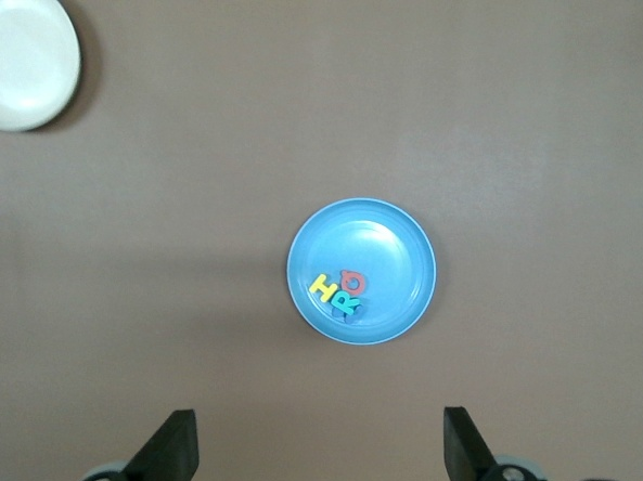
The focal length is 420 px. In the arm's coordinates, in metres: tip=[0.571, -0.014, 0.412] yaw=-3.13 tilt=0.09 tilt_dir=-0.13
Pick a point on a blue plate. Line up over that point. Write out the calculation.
Blue plate: at (362, 262)
Where the gripper would land: (365, 273)
Offset right in the picture ≈ -0.003 m
Offset up in the picture ≈ 0.015 m
Picture right, in the arm's axes = (cos(yaw), sin(yaw)) = (cos(-3.13), sin(-3.13)) = (-1.000, -0.012)
Picture up, in the arm's axes = (-sin(yaw), cos(yaw)) = (0.012, -1.000)
Move = offset right × picture right + offset up × picture up = -0.003 × (-1.000, -0.012) + 0.015 × (0.012, -1.000) = (0.003, -0.015) m
Goal = tip + move = (0.571, -0.014) + (0.003, -0.015) = (0.574, -0.029) m
Distance to move = √(0.003² + (-0.015)²) = 0.015 m
Lined up to begin with (within 0.02 m)? 0.015 < 0.02, so yes
